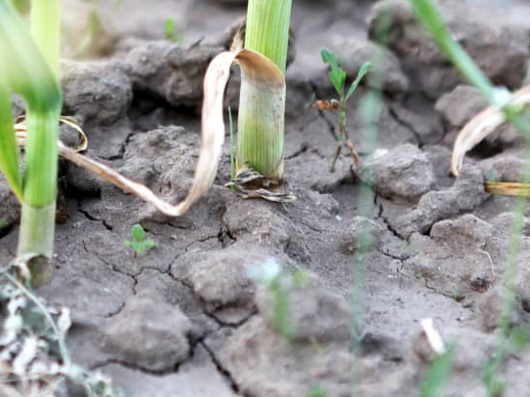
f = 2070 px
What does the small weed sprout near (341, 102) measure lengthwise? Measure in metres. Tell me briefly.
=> It measures roughly 0.033m.
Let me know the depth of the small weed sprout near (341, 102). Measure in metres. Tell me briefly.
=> I'd say 0.559m.
